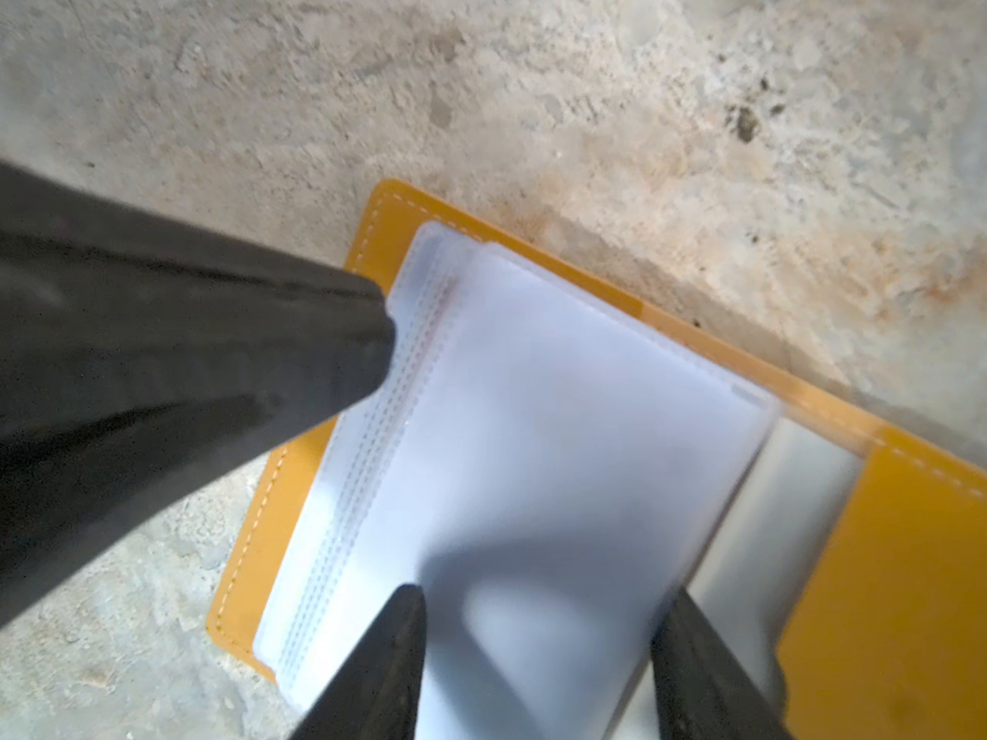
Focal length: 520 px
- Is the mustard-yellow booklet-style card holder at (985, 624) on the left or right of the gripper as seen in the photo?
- right
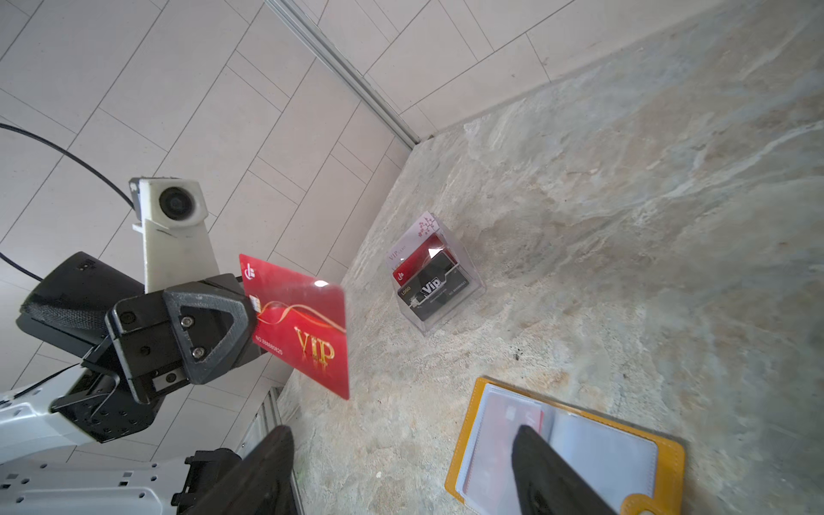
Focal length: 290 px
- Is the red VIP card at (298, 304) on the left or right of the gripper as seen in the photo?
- left
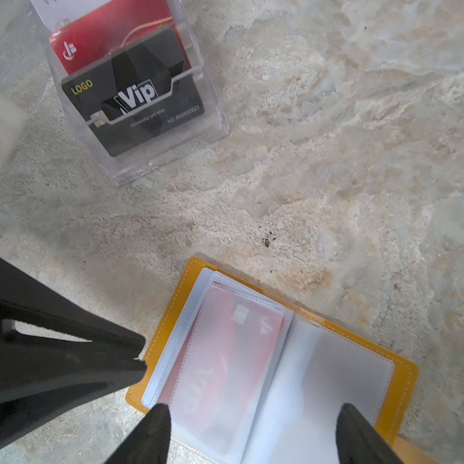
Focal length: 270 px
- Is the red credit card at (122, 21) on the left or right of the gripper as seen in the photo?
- left
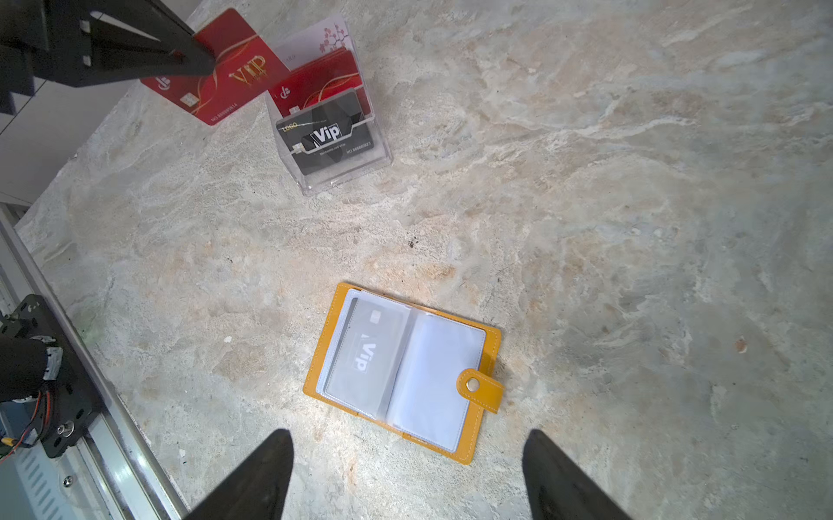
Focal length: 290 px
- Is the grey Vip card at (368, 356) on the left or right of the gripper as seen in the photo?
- left
